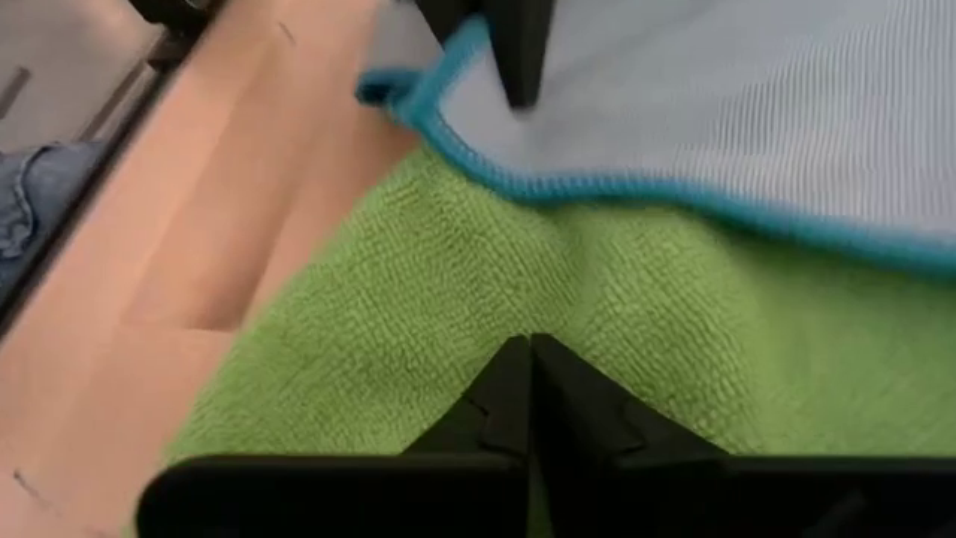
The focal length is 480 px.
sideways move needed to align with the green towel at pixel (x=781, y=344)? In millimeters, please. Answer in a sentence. In the left-right direction, the green towel at pixel (x=781, y=344) is displaced from the claw by 52 mm right.
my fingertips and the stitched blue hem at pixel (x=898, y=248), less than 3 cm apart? Nope.
